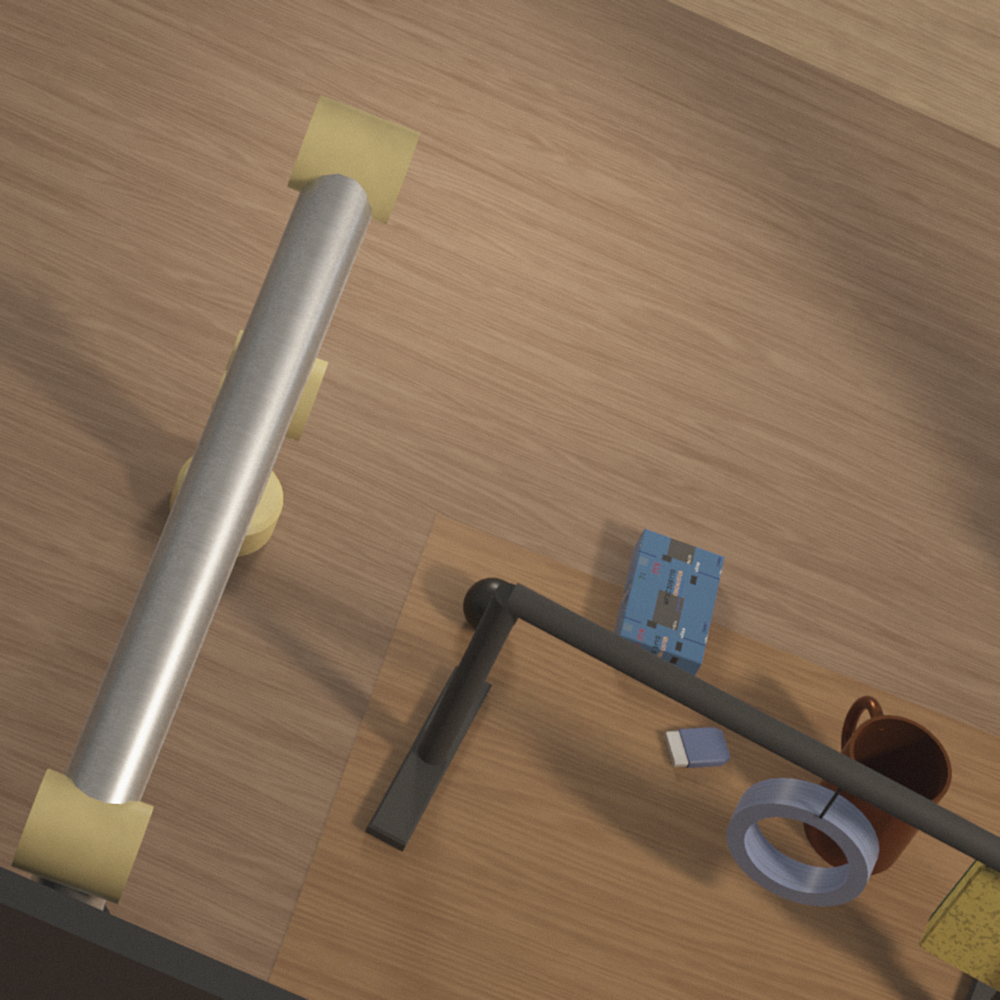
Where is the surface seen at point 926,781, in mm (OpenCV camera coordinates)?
(309, 204, 2433)

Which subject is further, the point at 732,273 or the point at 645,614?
the point at 732,273

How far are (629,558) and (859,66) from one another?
1641 mm

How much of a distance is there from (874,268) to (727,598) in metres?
0.397

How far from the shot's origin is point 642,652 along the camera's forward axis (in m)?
2.224

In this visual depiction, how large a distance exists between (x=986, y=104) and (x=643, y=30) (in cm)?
126.7

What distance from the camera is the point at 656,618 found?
2495mm

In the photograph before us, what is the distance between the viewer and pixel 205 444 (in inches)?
78.67

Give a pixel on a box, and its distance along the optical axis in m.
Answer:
(670,599), 2.509 m

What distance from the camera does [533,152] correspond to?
278.5cm

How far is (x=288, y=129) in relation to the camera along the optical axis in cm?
272.2

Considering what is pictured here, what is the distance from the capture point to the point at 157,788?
2.319 m

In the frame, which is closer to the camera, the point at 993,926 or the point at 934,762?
the point at 993,926

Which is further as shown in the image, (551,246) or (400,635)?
(551,246)

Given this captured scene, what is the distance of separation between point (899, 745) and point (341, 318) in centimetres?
55.3

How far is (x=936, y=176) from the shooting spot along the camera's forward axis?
2906mm

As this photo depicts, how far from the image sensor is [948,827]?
2.212m

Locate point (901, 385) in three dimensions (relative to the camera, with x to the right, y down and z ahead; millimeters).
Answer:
(328, -94, 2746)
